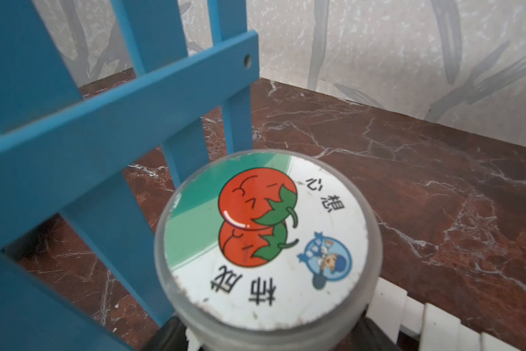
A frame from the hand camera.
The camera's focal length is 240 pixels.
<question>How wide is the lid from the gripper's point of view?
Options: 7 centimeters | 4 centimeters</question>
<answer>7 centimeters</answer>
